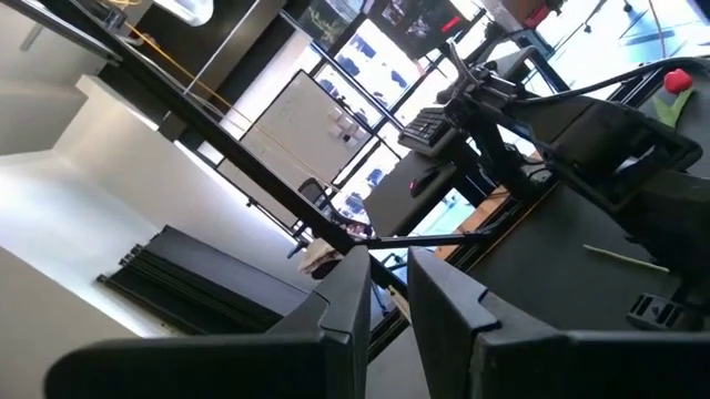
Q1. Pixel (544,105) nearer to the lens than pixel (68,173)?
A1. Yes.

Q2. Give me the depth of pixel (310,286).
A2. 3.90 m.

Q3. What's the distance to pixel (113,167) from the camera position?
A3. 3.66 m.

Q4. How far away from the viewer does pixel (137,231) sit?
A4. 3.55 m.

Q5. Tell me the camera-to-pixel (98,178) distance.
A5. 3.67 m.

